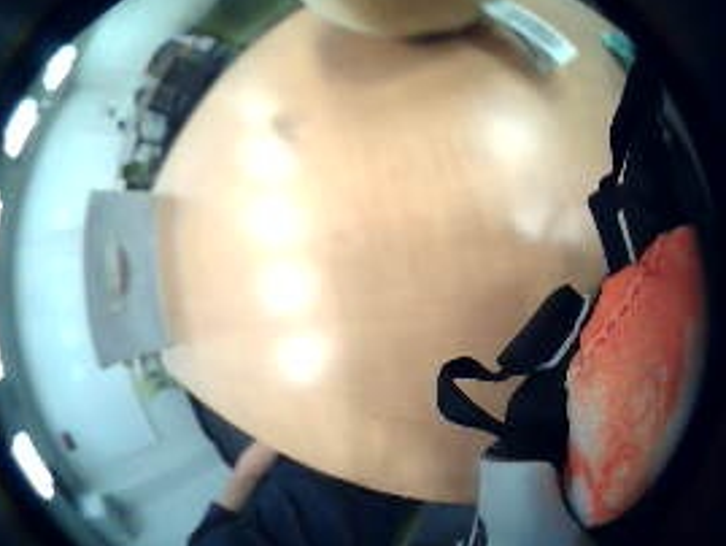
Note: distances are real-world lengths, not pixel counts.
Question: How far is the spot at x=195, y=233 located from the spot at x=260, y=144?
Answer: 5.5 in

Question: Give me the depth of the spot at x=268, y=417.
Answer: 6.5 in

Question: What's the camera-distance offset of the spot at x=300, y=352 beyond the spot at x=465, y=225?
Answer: 1.8 in

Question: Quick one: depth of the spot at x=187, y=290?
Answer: 8.3 in

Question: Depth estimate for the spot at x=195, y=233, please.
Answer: 7.4 in

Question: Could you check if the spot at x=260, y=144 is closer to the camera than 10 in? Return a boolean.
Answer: True

